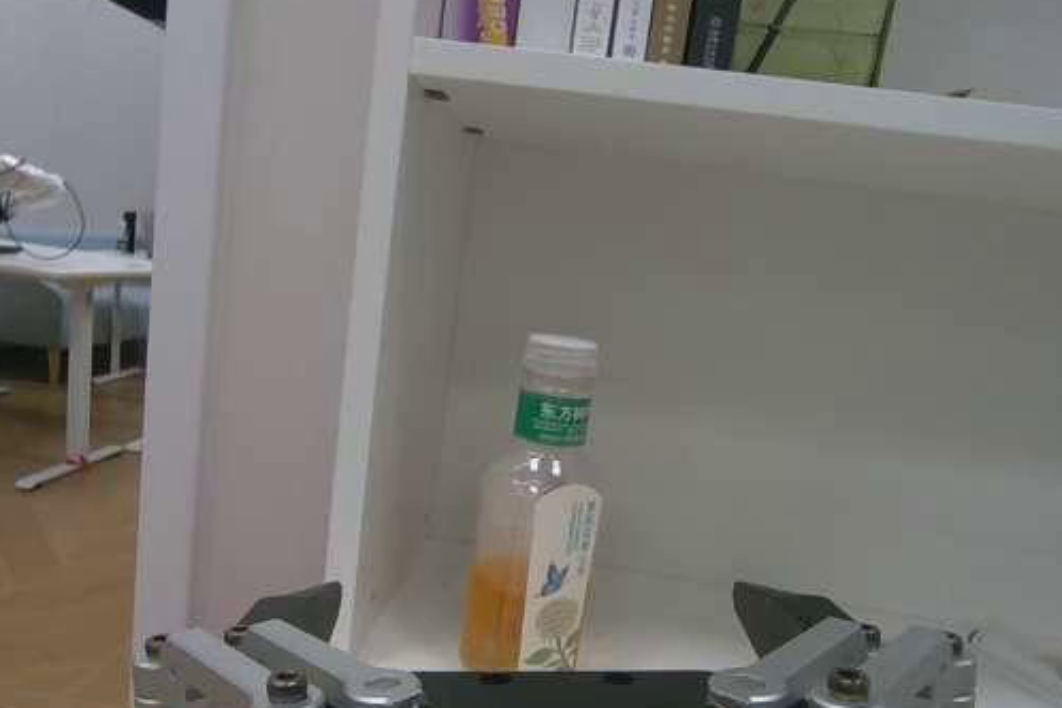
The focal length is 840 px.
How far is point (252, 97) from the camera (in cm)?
67.7
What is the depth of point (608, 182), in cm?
64.0
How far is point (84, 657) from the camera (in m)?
1.830
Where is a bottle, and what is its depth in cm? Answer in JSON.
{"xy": [538, 506], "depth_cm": 44.9}
